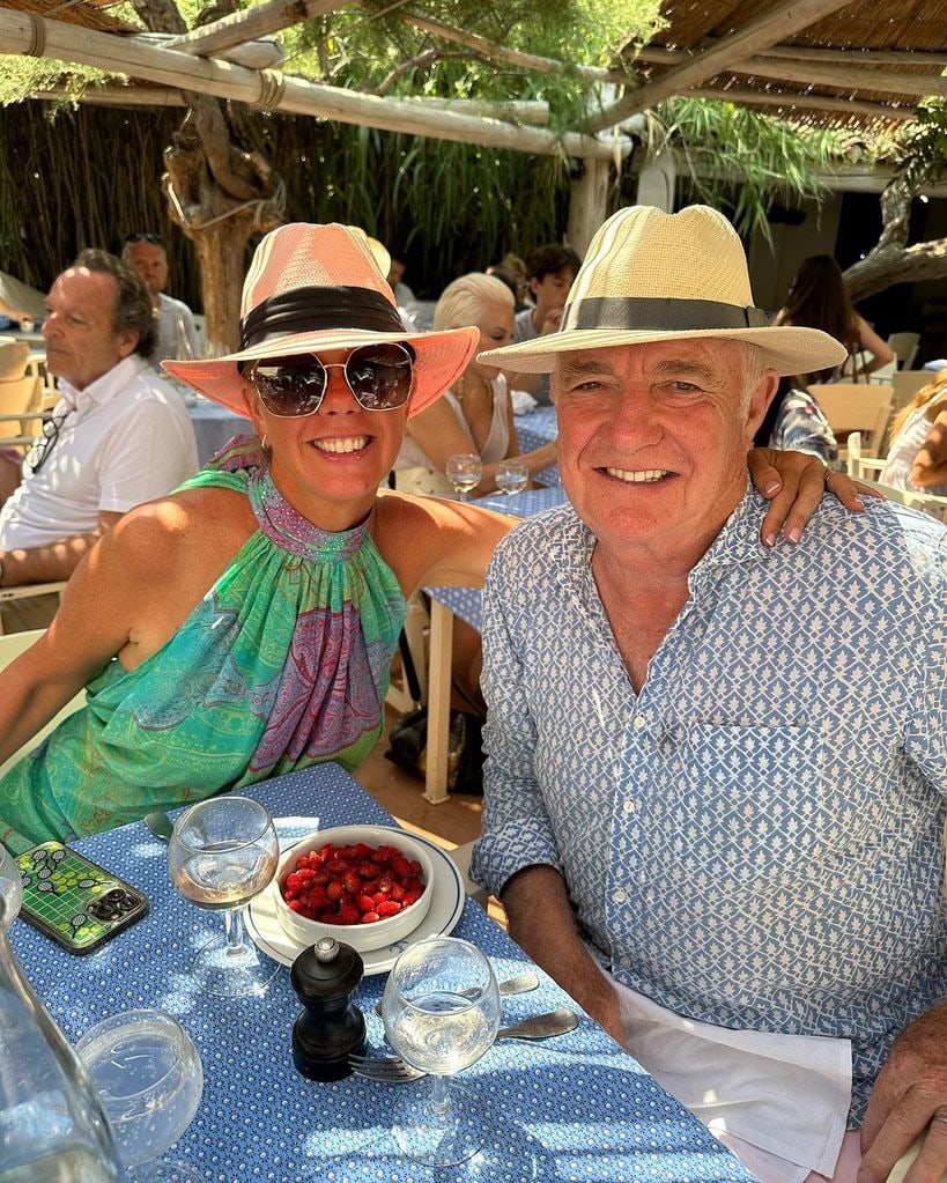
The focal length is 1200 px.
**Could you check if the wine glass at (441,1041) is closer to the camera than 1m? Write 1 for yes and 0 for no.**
1

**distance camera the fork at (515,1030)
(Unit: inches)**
Around 33.1in

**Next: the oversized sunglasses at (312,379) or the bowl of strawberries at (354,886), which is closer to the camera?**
The bowl of strawberries

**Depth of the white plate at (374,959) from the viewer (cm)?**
Around 88.8cm

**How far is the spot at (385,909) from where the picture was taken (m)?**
Around 0.911m

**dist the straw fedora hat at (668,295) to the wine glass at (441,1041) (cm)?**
Around 61.4cm

